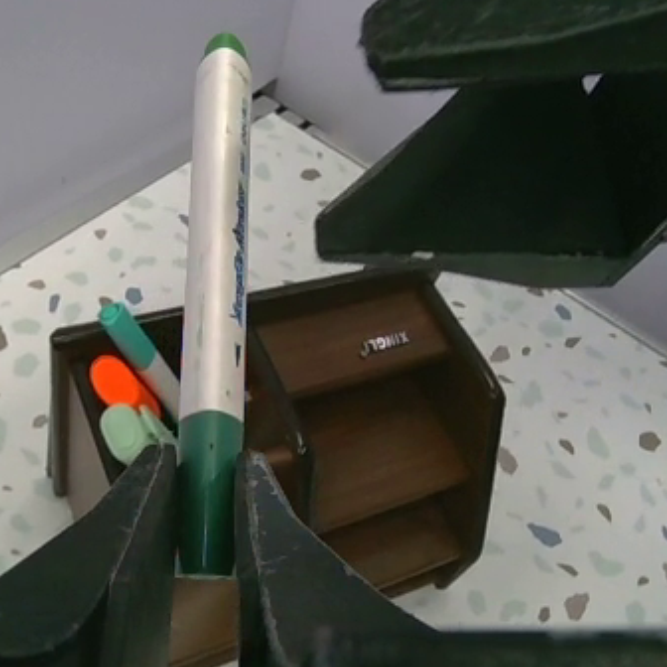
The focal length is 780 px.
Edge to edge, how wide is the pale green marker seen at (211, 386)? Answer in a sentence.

A grasp on the pale green marker seen at (211, 386) requires a jaw opening of about 1.2 centimetres.

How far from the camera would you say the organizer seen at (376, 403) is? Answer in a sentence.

Looking through the camera, the organizer seen at (376, 403) is about 39.6 centimetres away.

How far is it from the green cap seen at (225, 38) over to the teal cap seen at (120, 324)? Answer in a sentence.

Taking depth into account, the green cap seen at (225, 38) and the teal cap seen at (120, 324) are 15.3 centimetres apart.

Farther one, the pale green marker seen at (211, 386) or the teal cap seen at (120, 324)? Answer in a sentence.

Of the pale green marker seen at (211, 386) and the teal cap seen at (120, 324), the more remote from the camera is the teal cap.

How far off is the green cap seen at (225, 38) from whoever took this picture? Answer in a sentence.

Measured from the camera, the green cap seen at (225, 38) is 18.1 centimetres away.

